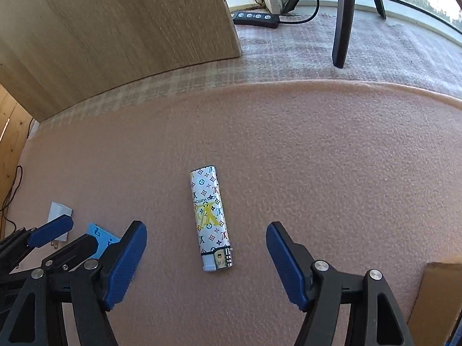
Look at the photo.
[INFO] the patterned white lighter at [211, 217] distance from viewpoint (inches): 6
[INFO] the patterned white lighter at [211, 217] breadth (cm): 2
